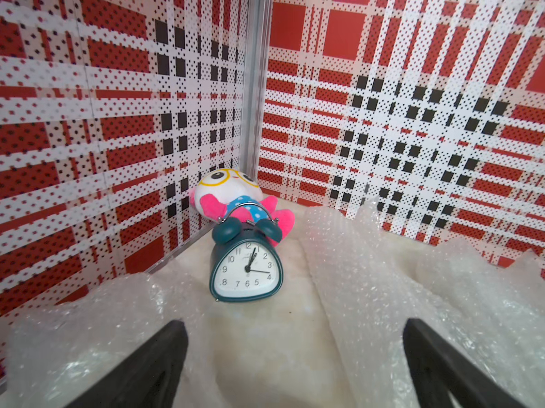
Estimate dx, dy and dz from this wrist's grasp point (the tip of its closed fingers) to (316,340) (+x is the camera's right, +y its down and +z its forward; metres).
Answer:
(0.041, 0.092, 0.157)

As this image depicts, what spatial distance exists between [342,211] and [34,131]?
0.521 meters

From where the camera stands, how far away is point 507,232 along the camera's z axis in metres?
0.440

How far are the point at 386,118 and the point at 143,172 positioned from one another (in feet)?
1.455

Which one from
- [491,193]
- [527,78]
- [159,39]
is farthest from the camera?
[491,193]

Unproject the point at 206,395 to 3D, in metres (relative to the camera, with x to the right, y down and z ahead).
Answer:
(-0.055, 0.153, 0.203)

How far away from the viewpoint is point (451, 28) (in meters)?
0.359

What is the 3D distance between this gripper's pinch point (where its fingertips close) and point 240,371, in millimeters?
164

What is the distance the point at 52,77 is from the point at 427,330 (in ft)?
1.039

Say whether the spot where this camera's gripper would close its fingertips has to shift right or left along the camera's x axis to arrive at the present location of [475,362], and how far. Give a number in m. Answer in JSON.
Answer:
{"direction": "right", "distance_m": 0.214}

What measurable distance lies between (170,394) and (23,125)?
0.793 ft

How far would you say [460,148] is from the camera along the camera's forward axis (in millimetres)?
420

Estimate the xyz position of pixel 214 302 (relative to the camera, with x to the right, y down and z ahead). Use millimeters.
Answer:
(-68, 110, 283)

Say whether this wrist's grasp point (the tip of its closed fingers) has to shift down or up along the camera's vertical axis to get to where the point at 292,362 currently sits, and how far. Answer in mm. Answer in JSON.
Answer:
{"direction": "down", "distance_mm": 100}

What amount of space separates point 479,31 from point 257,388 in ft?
1.876

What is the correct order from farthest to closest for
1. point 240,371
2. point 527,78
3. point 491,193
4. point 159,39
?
point 491,193 > point 527,78 > point 159,39 > point 240,371

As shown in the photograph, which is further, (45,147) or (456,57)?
(456,57)

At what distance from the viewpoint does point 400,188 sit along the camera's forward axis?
49.2 cm

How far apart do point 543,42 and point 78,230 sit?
69.8 cm

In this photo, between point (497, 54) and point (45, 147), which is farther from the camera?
point (497, 54)

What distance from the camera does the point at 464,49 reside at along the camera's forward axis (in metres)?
0.362

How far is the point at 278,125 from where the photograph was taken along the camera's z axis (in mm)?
539

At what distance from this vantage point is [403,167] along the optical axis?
474mm

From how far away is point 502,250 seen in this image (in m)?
0.455

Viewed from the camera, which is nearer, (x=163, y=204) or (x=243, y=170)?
(x=163, y=204)

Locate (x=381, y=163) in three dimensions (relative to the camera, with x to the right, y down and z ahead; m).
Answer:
(0.244, -0.085, 0.487)

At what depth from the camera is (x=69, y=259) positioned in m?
0.271
